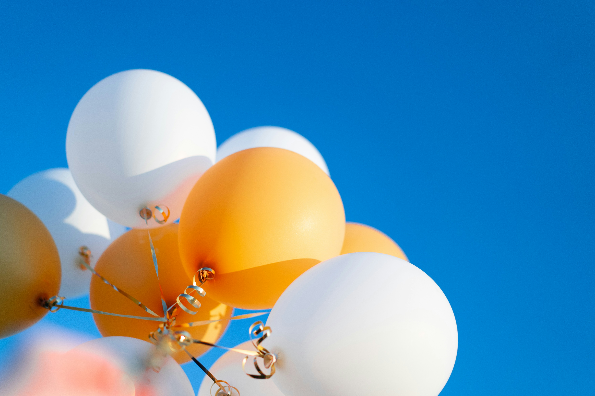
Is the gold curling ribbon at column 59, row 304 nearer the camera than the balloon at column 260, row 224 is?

No.

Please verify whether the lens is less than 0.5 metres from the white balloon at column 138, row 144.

No.

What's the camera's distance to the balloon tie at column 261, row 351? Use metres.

0.781

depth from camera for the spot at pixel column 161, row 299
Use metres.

0.967

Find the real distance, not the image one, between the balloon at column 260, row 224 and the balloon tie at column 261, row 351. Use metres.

0.185

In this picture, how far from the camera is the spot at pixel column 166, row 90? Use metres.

1.018

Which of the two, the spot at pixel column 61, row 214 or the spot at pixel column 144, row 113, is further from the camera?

spot at pixel column 61, row 214

